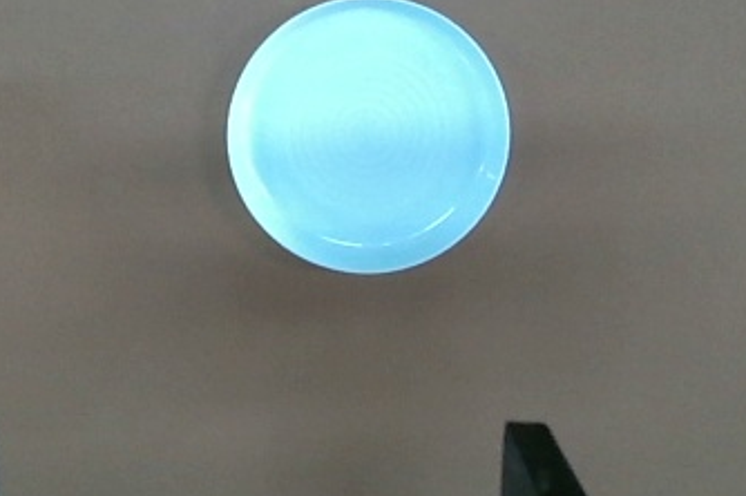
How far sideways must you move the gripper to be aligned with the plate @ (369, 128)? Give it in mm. right by 52 millimetres
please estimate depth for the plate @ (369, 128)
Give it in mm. 581 millimetres
